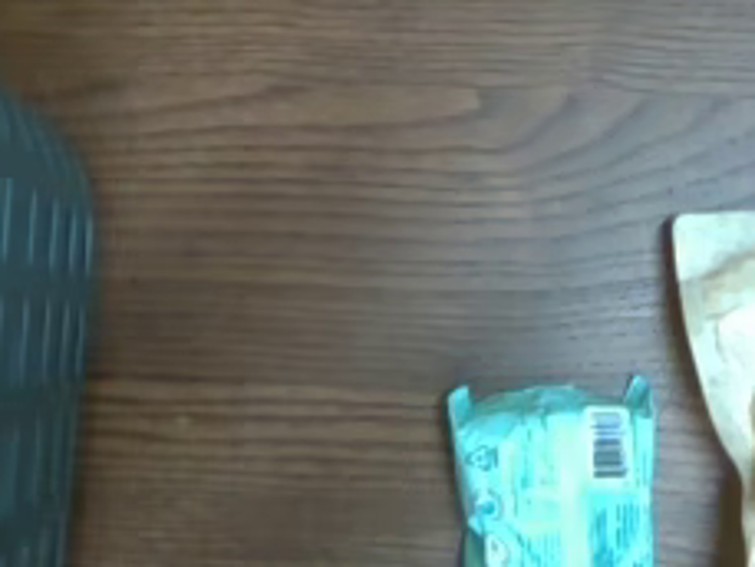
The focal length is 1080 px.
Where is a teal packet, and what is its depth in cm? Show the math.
Position in the image: (555, 446)
Edge pixels: (464, 564), (652, 553)
Span in the image = √((652 - 464)² + (564 - 553)²) = 188 px
Actual span ≈ 6.8 cm
Distance from the camera = focal length × actual span / span in the image = 1080 × 6.8 / 188 = 39.1 cm
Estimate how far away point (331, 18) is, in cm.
44.7
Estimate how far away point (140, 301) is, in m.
0.427
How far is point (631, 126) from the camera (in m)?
0.438
